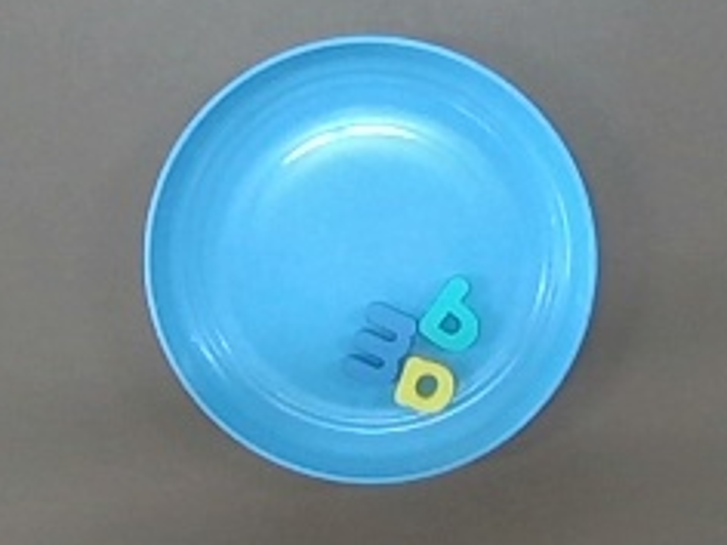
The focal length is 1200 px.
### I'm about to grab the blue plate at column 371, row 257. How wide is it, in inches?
Maybe 7.7 in.

